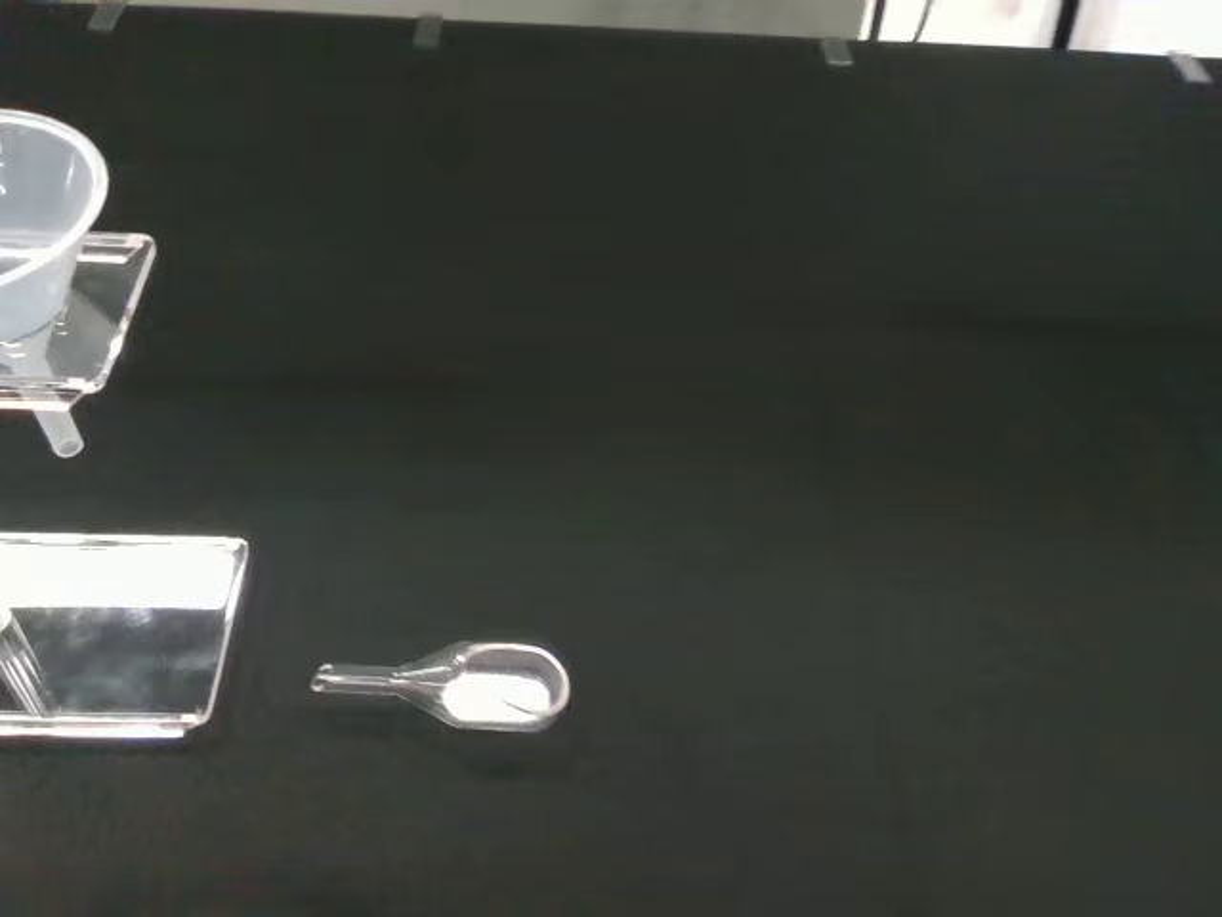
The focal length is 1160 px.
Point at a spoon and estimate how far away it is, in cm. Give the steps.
Position in the image: (461, 684)
Opposite edges: (312, 687), (569, 687)
Apparent size = 569 - 312 = 257 px
Actual size ≈ 10.9 cm
Distance from the camera = focal length * actual size / apparent size = 1160 * 10.9 / 257 = 49.2 cm
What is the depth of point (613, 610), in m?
0.534
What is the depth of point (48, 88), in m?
0.786
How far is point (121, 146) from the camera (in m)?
0.748
